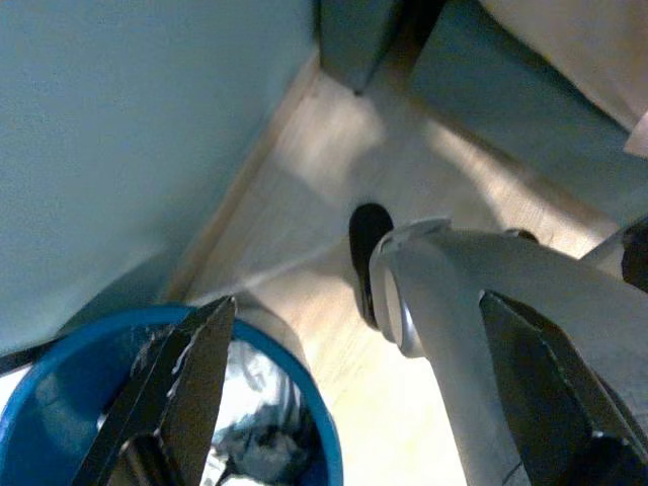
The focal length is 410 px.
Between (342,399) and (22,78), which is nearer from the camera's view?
(22,78)

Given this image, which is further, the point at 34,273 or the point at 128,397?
the point at 34,273

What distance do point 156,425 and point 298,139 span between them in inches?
24.09

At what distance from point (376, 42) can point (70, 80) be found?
0.384 m

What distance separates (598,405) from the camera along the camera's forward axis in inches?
2.80

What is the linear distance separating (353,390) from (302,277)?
0.635ft

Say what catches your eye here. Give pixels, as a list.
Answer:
- blue bin (62,405)

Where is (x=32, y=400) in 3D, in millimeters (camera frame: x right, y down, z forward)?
(-272, 146, 381)

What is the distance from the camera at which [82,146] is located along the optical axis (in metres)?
0.269

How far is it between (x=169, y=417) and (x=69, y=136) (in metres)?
0.243

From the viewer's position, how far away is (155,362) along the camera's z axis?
79mm

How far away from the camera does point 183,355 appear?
0.080m

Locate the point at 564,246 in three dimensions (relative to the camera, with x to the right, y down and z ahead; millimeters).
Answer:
(377, 6, 648)

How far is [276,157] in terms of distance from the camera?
64.6 centimetres

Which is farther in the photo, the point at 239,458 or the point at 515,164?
the point at 515,164

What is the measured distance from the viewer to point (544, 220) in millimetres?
648

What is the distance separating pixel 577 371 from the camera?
77 millimetres

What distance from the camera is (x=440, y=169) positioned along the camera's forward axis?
2.125ft
